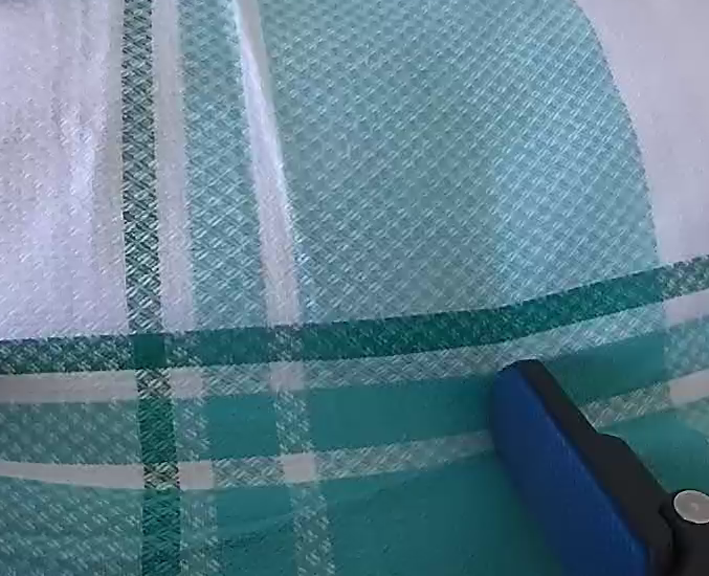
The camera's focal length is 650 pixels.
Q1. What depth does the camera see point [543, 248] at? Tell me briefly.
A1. From where the picture was taken, point [543, 248] is about 11.4 cm away.

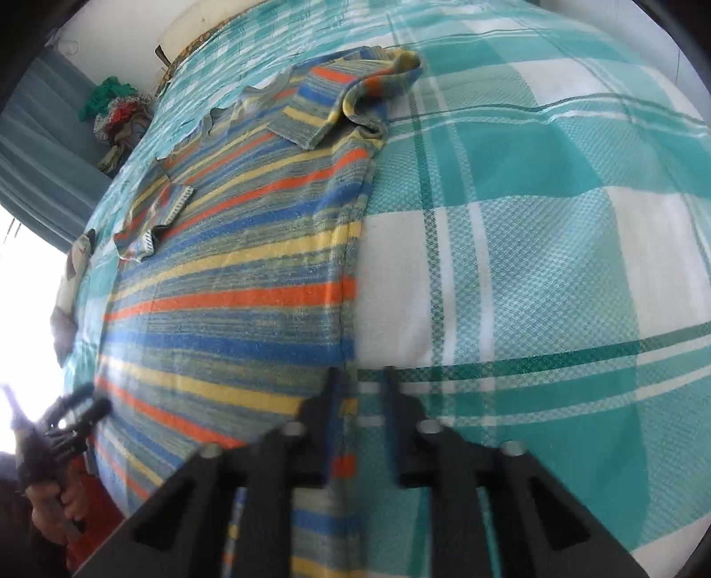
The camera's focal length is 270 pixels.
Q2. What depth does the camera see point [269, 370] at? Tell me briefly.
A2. From where the picture was taken, point [269, 370] is about 12.2 cm away.

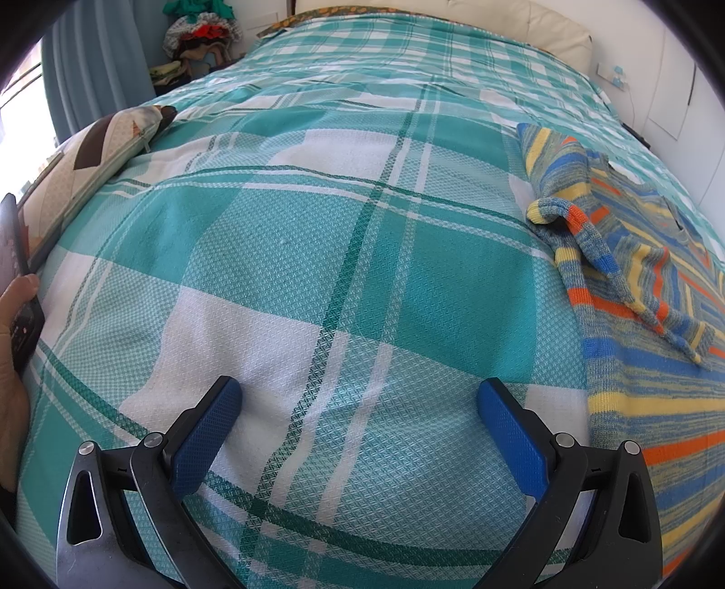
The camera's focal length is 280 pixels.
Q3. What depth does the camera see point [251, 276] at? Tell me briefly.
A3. From where the picture was taken, point [251, 276] is about 10.8 cm away.

